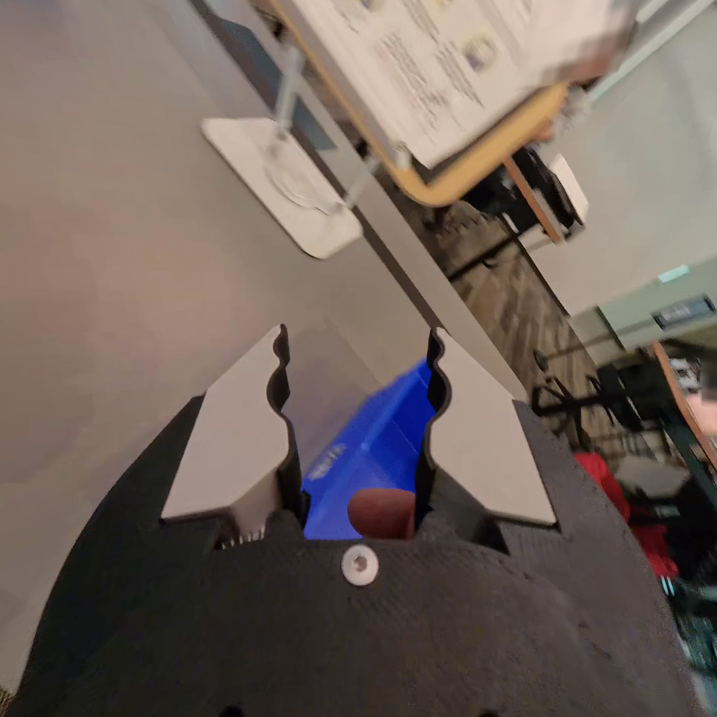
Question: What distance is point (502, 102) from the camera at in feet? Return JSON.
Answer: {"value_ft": 1.1}

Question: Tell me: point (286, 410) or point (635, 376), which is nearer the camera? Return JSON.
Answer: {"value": "point (286, 410)"}

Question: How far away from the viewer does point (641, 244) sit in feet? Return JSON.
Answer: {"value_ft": 11.7}

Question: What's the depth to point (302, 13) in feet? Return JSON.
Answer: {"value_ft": 1.0}

